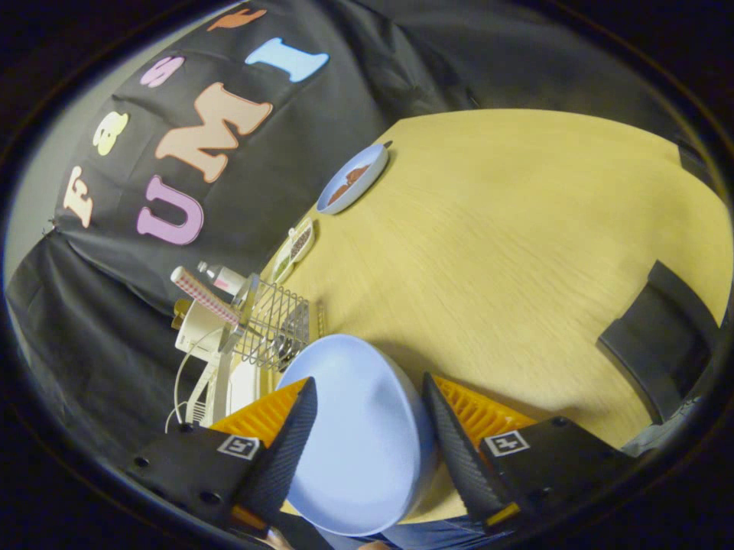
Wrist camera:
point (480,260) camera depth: 17.3 cm
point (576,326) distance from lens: 9.7 cm
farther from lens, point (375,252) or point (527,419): point (375,252)
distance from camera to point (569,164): 13.5 cm
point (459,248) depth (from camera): 19.5 cm
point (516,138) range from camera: 19.6 cm
